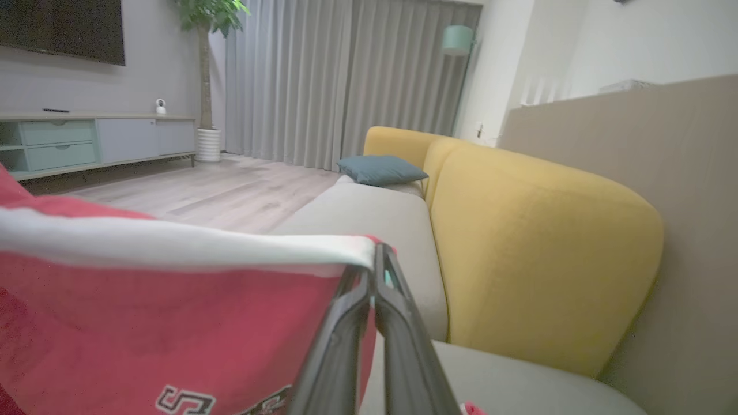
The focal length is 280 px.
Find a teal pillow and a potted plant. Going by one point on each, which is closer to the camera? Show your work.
Teal pillow: at (375, 170), depth ≈ 176.3 cm
Potted plant: at (209, 16), depth ≈ 279.4 cm
Depths: 176.3 < 279.4
Closer to the camera: teal pillow
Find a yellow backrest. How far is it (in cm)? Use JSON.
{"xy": [549, 234], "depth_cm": 49.9}
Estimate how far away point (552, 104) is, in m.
1.12
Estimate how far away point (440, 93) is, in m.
3.45
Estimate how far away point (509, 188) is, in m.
0.58
